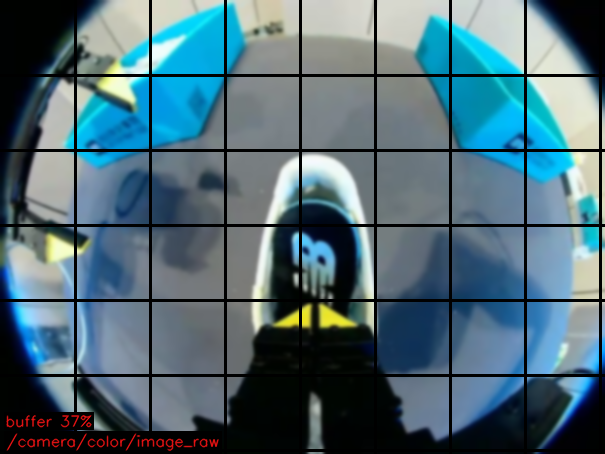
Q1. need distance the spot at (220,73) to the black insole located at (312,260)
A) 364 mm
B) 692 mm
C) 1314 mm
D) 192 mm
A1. A) 364 mm

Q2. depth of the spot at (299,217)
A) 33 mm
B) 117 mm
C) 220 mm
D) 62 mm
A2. B) 117 mm

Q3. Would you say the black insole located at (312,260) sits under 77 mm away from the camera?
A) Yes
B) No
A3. B) No

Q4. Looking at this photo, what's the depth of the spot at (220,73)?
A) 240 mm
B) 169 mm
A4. A) 240 mm

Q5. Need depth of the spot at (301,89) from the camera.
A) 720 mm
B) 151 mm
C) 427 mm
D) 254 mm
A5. D) 254 mm

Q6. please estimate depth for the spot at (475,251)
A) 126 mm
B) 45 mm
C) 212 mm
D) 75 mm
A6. C) 212 mm

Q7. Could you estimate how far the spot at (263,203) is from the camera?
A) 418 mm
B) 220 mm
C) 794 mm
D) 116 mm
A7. B) 220 mm

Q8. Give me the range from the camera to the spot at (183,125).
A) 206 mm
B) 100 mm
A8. A) 206 mm

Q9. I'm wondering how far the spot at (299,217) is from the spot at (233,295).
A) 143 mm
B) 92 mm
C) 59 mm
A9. A) 143 mm

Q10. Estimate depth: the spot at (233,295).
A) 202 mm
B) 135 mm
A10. A) 202 mm

